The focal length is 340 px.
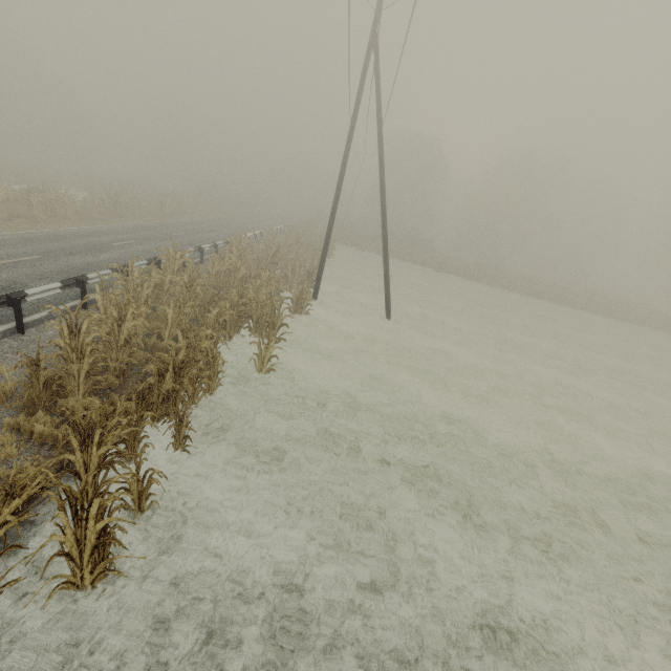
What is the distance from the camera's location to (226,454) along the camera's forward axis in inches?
259

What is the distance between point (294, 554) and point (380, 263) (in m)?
34.4

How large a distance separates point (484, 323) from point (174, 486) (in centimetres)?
2030

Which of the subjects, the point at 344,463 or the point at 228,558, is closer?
the point at 228,558

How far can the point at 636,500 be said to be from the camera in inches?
322

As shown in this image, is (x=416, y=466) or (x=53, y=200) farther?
(x=53, y=200)

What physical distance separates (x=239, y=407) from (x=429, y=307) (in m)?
17.4

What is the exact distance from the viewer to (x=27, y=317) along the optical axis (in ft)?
27.6

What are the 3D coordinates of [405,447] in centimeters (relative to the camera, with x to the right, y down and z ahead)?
(168, 269, 809)

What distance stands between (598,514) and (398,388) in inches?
218

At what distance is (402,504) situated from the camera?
21.1ft

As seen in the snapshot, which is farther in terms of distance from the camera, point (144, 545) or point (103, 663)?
point (144, 545)

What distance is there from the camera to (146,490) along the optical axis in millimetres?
4680

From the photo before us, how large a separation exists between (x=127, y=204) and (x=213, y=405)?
27.3 meters

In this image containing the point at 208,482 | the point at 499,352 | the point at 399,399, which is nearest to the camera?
the point at 208,482

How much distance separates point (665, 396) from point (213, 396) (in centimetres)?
1968

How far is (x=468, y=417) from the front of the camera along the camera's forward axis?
396 inches

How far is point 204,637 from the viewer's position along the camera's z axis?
3912 mm

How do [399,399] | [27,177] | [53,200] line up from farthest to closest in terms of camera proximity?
[27,177] → [53,200] → [399,399]

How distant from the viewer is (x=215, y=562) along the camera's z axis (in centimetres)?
470

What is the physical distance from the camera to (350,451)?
24.6ft

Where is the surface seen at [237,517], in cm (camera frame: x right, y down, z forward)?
(-158, 293, 540)

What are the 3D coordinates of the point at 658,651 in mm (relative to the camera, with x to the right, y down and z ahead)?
(4801, 4693, 4980)
